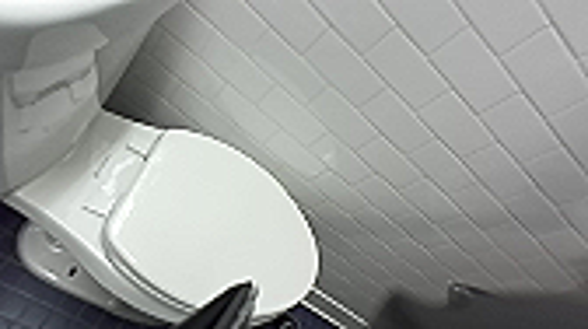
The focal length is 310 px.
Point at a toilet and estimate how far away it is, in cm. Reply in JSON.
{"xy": [166, 222], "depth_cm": 54.4}
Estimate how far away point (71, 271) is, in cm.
81.3
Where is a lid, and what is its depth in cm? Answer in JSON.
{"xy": [208, 232], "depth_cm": 58.5}
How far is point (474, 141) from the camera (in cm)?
60.8
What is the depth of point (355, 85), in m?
0.589
